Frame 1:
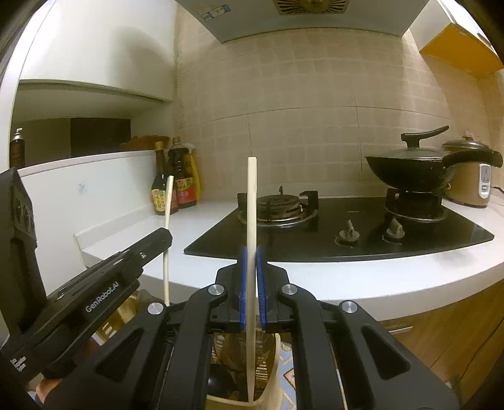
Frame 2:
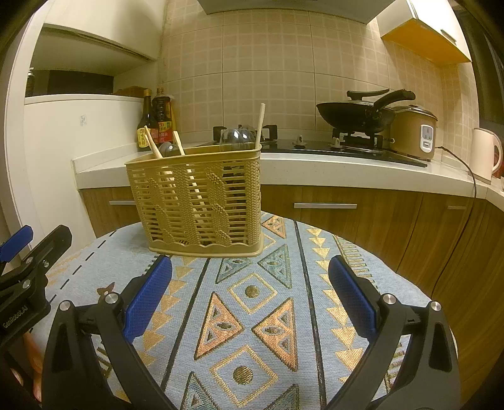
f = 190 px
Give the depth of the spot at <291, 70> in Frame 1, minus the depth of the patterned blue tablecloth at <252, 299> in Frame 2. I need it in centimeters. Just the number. 43.6
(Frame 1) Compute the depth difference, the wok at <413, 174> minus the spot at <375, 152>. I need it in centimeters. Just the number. -30.3
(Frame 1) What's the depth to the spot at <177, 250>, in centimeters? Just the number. 36.6
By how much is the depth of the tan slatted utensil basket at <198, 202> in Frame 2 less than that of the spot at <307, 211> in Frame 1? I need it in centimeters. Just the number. 26.6
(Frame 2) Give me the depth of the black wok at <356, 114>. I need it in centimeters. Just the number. 48.8
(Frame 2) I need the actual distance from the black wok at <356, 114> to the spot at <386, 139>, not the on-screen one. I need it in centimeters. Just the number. 40.0
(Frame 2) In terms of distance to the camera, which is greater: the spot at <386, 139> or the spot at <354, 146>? spot at <386, 139>
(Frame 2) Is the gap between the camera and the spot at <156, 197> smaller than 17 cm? No
